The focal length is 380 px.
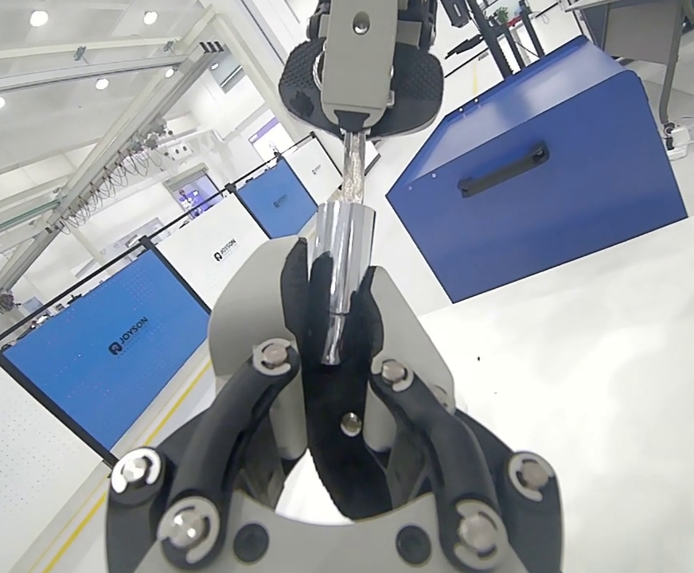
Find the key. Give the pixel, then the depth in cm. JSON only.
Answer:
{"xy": [353, 172], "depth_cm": 12.7}

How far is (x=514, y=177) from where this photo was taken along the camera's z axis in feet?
1.996

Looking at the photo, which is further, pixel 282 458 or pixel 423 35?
pixel 423 35

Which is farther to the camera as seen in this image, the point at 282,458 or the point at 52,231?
the point at 52,231

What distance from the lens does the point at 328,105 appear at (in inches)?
4.82

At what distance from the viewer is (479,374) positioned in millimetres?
515

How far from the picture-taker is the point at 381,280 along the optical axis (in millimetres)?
119

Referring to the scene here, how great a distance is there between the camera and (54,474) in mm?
2671

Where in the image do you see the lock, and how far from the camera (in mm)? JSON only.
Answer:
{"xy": [344, 245], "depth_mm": 118}

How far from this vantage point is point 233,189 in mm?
4478

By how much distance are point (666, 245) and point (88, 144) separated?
6.901 m

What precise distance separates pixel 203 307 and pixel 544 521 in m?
3.828

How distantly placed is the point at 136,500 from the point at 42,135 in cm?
655.2

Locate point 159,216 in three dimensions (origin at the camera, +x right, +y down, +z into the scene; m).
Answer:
(-2.920, -1.095, 5.786)

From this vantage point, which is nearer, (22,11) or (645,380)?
(645,380)

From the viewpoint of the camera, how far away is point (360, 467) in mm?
109

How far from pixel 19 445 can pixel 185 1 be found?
18.663ft

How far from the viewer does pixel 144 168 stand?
224.81 inches

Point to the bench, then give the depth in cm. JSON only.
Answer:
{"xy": [645, 405], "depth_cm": 35.3}

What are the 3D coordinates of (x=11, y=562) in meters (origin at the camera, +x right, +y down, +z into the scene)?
(-2.217, 1.832, 2.300)
